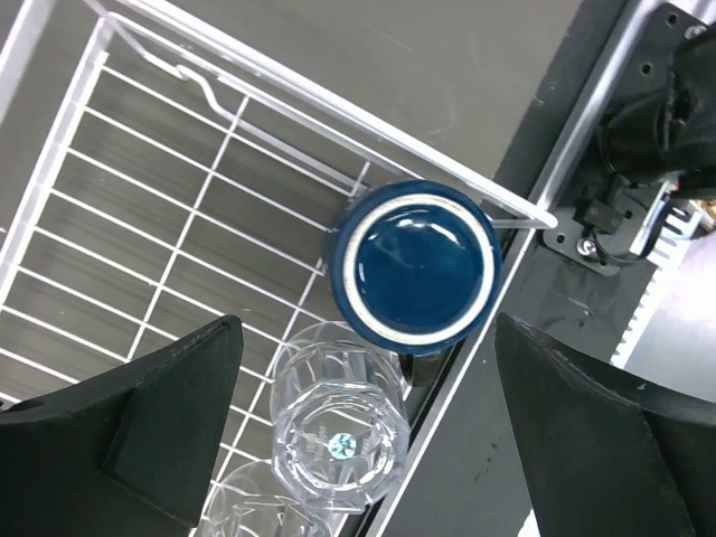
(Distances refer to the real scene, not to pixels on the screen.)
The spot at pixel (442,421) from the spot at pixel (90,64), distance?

14.3 inches

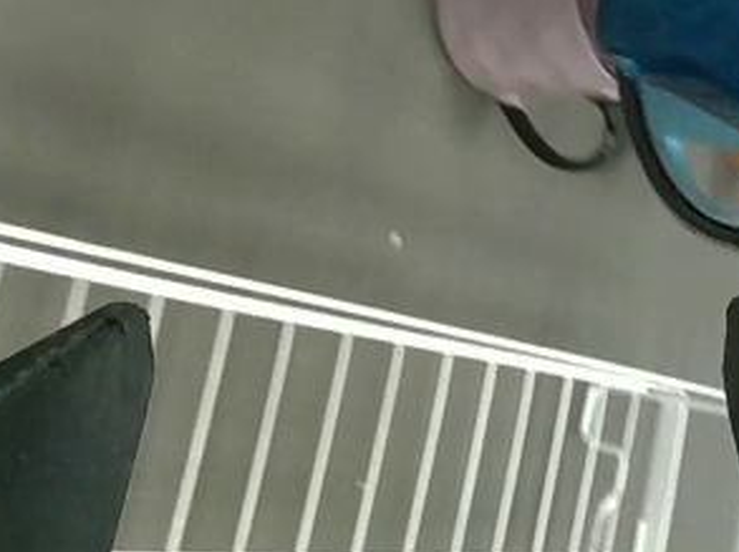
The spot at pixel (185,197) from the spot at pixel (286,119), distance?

2.2 inches

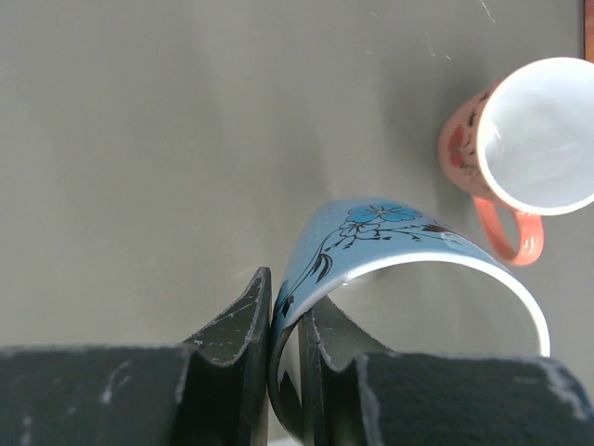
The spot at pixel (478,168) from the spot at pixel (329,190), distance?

4.8 inches

